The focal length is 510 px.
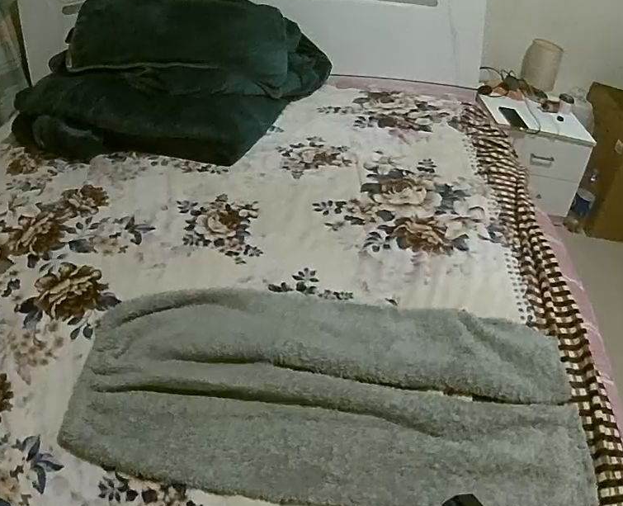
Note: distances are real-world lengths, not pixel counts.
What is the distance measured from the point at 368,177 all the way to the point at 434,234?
0.26m

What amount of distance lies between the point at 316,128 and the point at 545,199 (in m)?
1.07

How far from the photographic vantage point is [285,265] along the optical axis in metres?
1.07

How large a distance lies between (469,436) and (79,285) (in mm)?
820

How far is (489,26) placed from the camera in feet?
6.00

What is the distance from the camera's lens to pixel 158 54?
4.562 feet

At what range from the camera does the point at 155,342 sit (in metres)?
0.86

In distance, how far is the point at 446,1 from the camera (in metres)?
1.73

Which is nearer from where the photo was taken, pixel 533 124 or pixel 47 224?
pixel 47 224

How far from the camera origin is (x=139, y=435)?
0.73 metres

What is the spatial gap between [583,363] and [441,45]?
1.37m

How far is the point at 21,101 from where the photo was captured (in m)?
1.29

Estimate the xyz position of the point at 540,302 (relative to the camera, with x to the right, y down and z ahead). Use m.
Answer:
(0.500, 0.086, 1.017)

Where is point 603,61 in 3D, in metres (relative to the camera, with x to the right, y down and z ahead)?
(1.318, -0.902, 1.876)

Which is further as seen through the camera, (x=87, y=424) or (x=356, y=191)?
(x=356, y=191)

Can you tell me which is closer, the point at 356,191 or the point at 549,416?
the point at 549,416

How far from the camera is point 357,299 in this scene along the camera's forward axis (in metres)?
1.01

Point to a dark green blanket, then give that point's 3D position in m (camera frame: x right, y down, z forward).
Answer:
[172, 70], at (-0.381, -0.545, 1.374)

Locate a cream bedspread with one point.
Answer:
(221, 219)
